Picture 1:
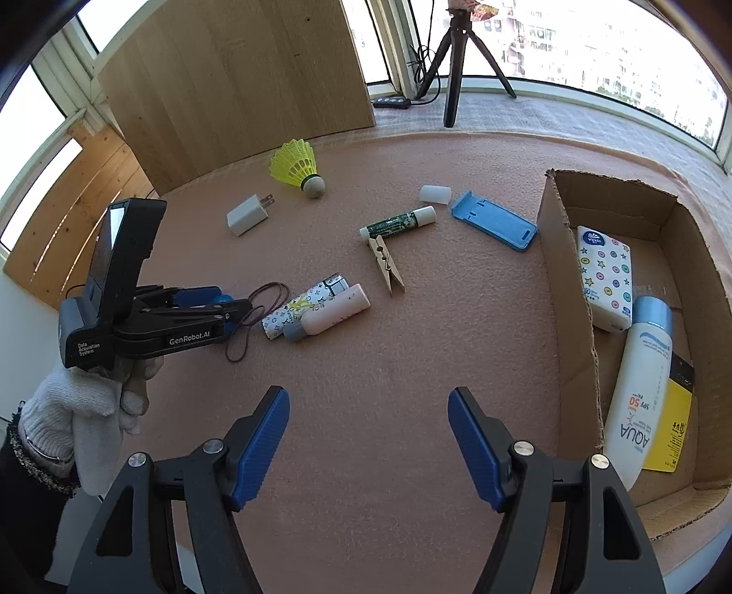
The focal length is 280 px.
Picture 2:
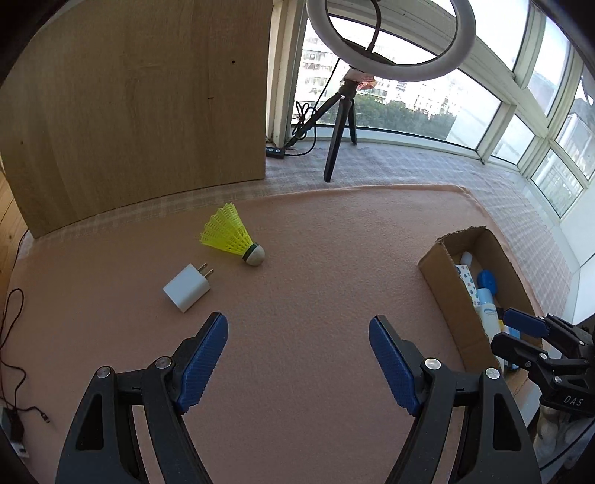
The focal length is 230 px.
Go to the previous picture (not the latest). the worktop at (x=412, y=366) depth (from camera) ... 19.7 centimetres
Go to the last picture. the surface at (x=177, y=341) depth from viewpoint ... 21.2 centimetres
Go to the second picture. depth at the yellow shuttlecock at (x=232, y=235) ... 25.7 centimetres
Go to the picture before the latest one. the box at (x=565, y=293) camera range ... 15.3 centimetres
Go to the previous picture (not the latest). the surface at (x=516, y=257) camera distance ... 21.1 centimetres
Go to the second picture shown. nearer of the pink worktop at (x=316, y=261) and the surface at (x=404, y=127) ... The pink worktop at (x=316, y=261)
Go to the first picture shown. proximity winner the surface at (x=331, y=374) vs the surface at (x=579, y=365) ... The surface at (x=579, y=365)
